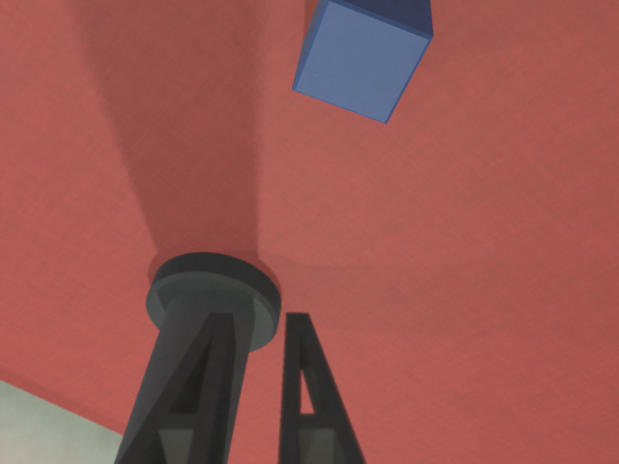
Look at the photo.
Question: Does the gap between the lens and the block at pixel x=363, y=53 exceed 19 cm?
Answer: yes

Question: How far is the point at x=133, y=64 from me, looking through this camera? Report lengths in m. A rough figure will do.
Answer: 0.29 m

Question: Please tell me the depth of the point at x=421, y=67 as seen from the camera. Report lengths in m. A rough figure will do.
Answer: 0.28 m

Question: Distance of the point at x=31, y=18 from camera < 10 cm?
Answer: no

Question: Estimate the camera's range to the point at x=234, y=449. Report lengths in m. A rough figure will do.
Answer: 0.58 m

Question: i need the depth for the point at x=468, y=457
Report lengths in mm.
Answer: 540 mm

